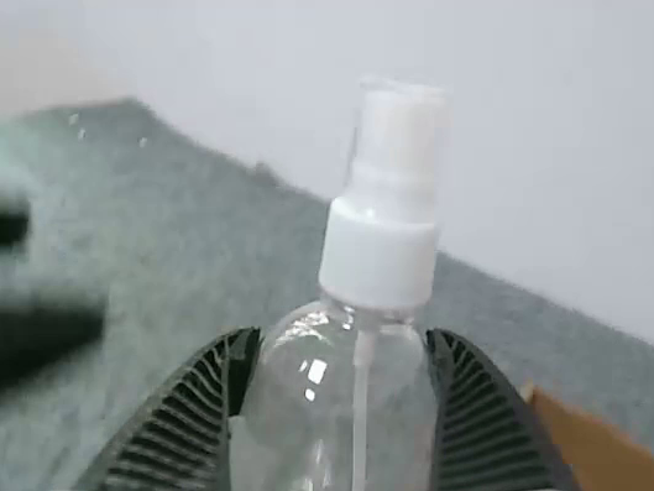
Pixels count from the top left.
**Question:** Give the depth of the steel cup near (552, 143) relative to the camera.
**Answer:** There isn't a steel cup in this view.

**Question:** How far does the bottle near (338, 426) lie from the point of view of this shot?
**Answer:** I'd say 117 millimeters.

